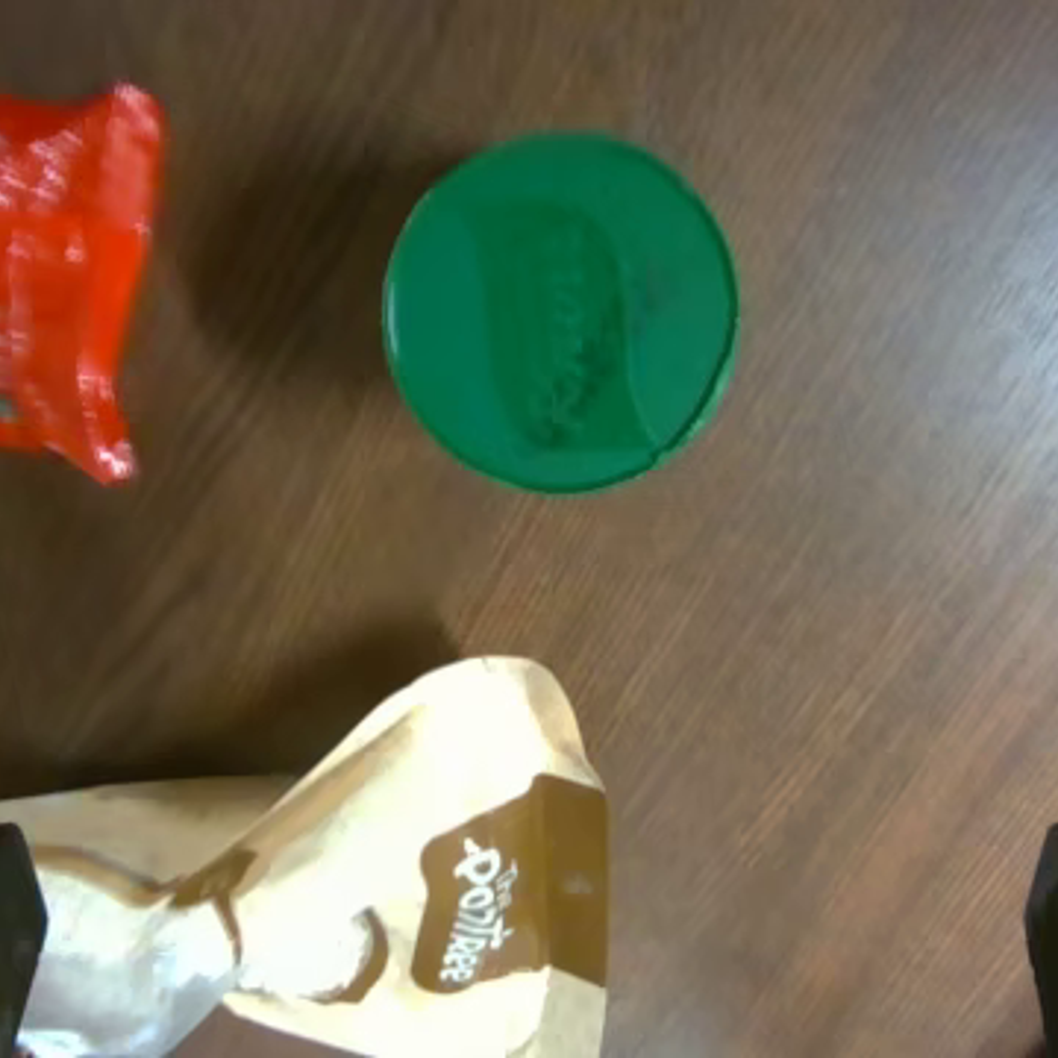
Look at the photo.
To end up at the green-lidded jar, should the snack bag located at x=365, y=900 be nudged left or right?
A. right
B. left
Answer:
A.
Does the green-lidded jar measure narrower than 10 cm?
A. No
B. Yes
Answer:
B.
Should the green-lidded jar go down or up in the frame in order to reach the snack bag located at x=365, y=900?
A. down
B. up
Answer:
A.
